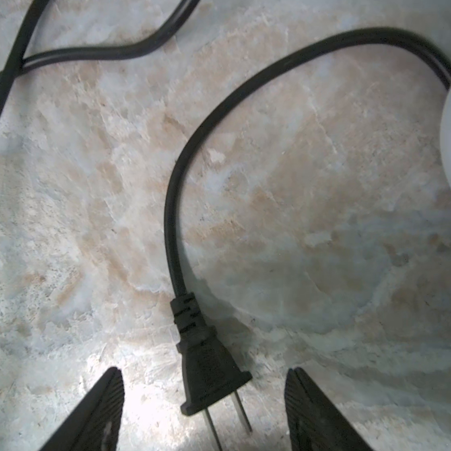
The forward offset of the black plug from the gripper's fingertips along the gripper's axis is 6 millimetres.
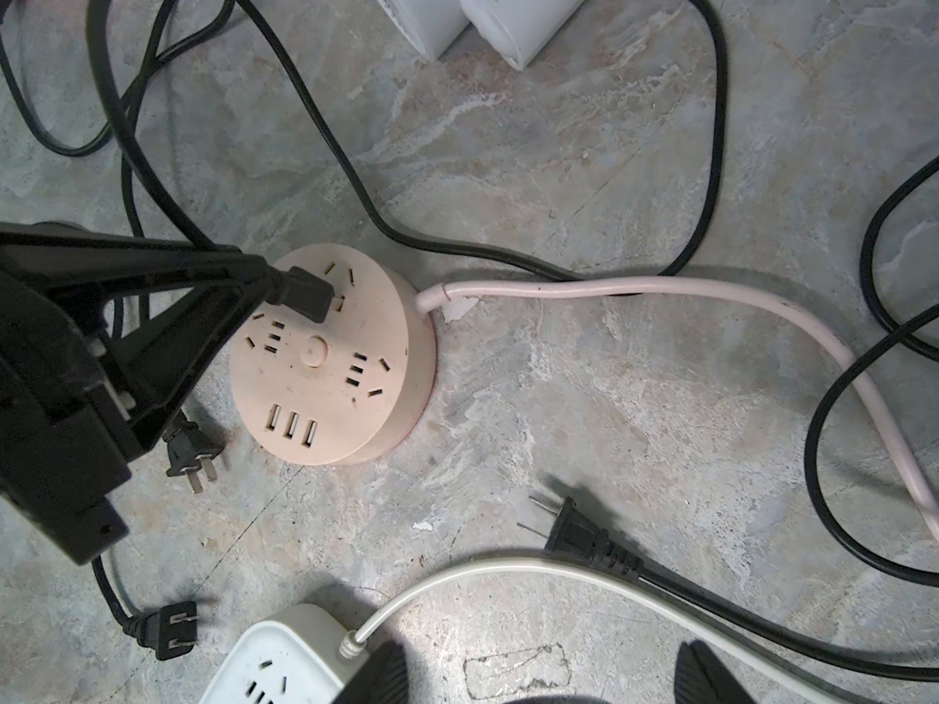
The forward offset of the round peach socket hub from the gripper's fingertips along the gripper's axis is 151 millimetres.
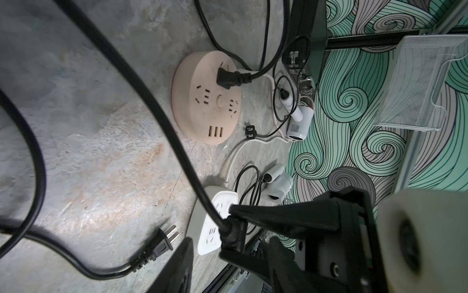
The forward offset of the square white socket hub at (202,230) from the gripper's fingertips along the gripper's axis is 102 millimetres.
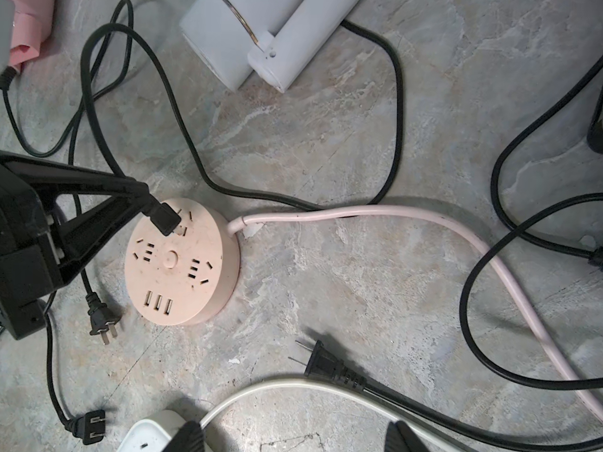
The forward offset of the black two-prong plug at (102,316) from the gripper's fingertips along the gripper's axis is 198 millimetres.
